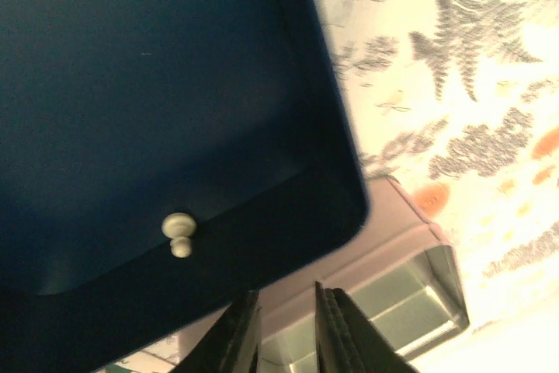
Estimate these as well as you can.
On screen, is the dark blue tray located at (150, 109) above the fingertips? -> Yes.
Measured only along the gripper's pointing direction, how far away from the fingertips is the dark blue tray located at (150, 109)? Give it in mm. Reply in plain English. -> Depth-wise, along the approach, the dark blue tray located at (150, 109) lies in front of the fingers by 65 millimetres.
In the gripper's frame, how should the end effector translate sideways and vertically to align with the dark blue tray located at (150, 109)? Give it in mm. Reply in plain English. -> In the gripper frame, pointing the fingers straight at the dark blue tray located at (150, 109) calls for a shift of 61 millimetres left and 43 millimetres up.
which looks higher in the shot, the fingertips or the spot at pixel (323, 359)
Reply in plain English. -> The fingertips are higher in the shot.
